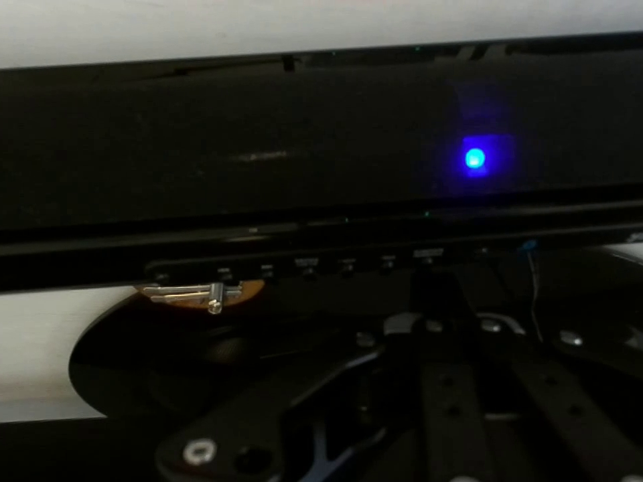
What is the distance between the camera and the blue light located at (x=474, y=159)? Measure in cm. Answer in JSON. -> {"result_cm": 15.3}
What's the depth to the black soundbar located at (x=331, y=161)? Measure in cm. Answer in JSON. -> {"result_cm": 15.5}
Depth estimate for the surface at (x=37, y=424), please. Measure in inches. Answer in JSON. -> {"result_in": 11.0}
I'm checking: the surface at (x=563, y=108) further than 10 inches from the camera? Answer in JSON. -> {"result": false}
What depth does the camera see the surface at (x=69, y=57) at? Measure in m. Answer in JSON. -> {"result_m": 0.196}
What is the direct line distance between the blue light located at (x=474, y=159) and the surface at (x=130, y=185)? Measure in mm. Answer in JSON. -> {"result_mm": 107}
